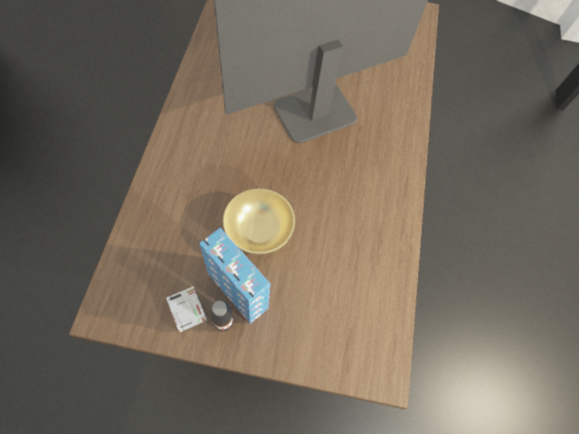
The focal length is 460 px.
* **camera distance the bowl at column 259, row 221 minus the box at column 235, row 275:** 0.27 metres
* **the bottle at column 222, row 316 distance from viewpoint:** 0.99 metres
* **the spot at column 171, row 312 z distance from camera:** 1.10 metres
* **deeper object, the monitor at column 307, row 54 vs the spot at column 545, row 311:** The spot at column 545, row 311
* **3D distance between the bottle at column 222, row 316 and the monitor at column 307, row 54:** 0.67 metres
